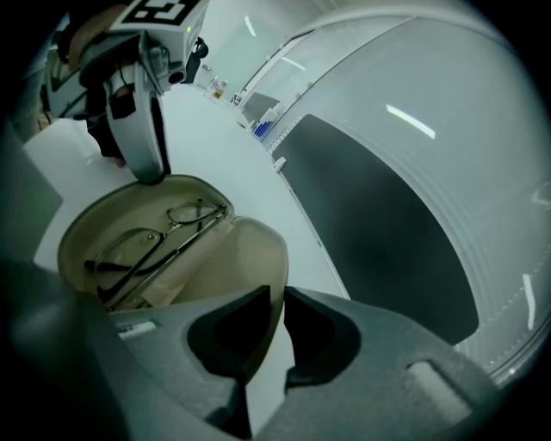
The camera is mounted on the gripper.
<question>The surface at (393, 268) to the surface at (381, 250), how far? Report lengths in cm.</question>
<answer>4.1 cm.</answer>
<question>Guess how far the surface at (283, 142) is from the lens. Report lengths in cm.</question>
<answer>48.4 cm.</answer>
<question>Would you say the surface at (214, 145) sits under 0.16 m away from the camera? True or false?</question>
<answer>False.</answer>
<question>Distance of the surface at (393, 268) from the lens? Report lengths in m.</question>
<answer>0.190 m.</answer>
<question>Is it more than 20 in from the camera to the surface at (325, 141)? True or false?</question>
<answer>False.</answer>
